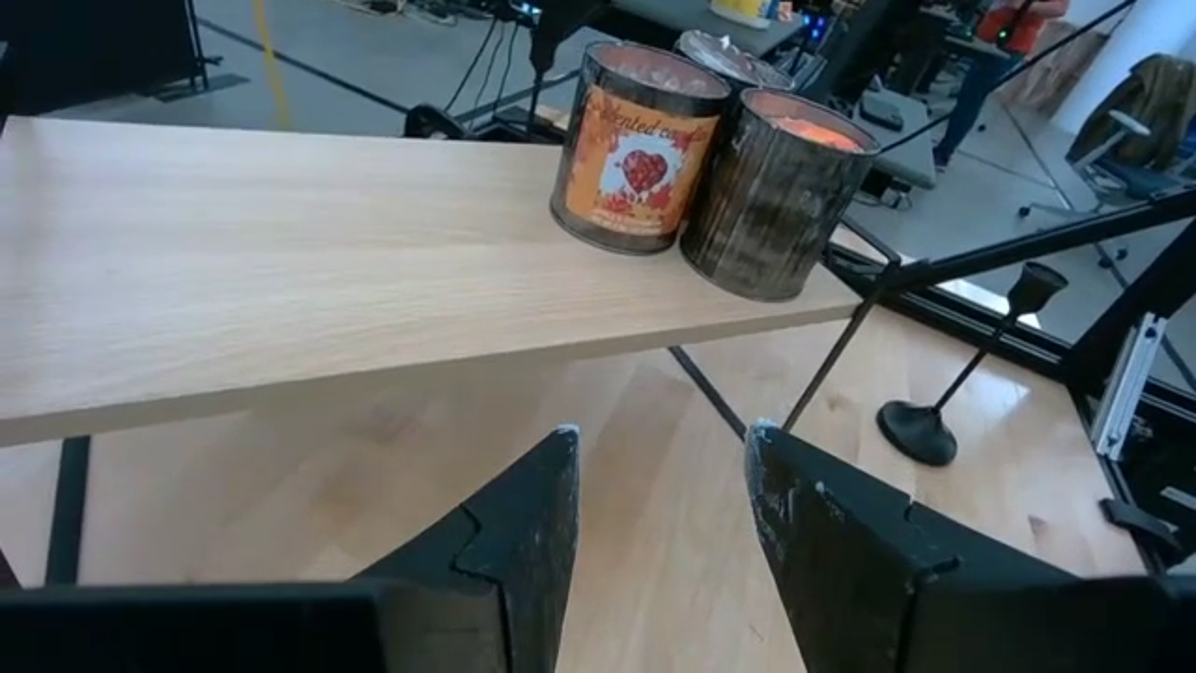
How wide is the candle jar, for grasping purposes?
(1) 0.8 centimetres (2) 7.1 centimetres (3) 3.5 centimetres (4) 1.7 centimetres
2

distance from camera to the candle jar?
(1) 49.9 centimetres (2) 30.7 centimetres (3) 18.9 centimetres (4) 11.6 centimetres
2

Need the candle jar's length.
(1) 97.0 centimetres (2) 11.0 centimetres (3) 22.7 centimetres (4) 47.0 centimetres
2

How far would I have to move to get from the candle jar seen at (720,159) to the wooden shelf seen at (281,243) in a straight line?
(1) 39.2 centimetres (2) 21.0 centimetres
2

